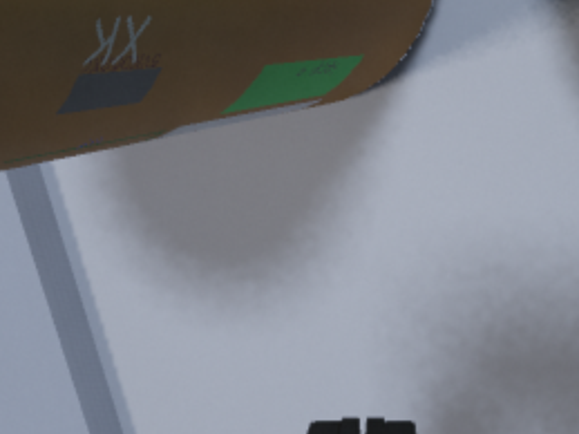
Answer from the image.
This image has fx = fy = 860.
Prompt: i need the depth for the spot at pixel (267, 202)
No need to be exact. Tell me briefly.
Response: About 21 cm.

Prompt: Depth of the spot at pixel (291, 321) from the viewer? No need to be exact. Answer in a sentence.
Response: It's about 21 cm away.

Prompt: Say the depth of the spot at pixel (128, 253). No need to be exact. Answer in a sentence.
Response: It's about 24 cm away.

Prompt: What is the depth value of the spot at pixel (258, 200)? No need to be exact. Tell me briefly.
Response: Roughly 21 cm from the viewpoint.

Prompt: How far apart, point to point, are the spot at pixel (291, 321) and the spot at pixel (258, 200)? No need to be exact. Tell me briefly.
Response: Close to 3 cm.

